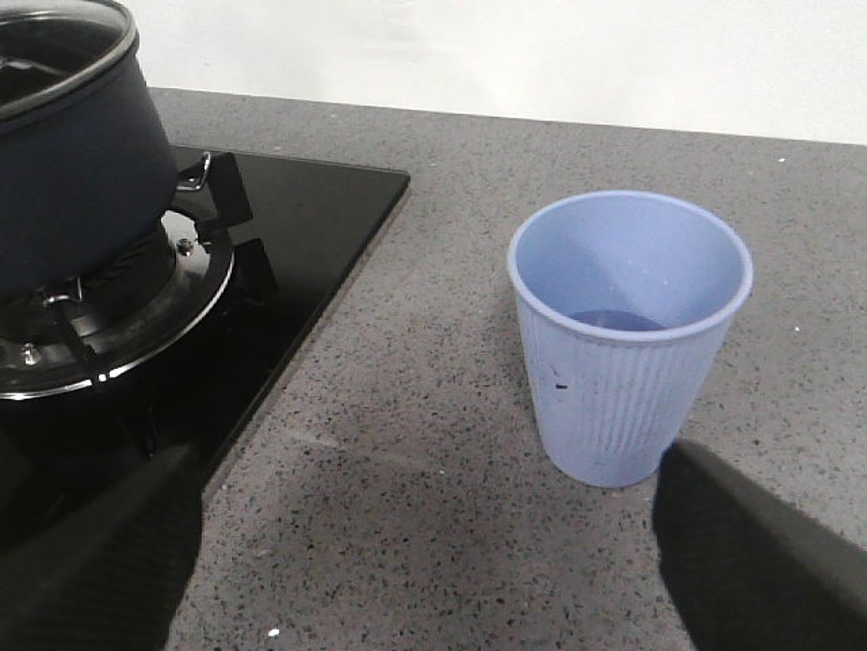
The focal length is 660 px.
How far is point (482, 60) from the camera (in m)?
0.511
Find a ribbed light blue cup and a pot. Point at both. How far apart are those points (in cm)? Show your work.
Ribbed light blue cup: pixel (633, 281), depth ≈ 28.2 cm
Pot: pixel (88, 172), depth ≈ 30.2 cm
Offset in the image plane ≈ 24.6 cm
Depth offset = 30.2 - 28.2 = 2.0 cm
Total distance = sqrt(offset in the image plane^2 + depth offset^2) = sqrt(24.6^2 + 2.0^2) = 24.7 cm
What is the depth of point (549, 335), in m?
0.225
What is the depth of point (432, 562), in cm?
27.4
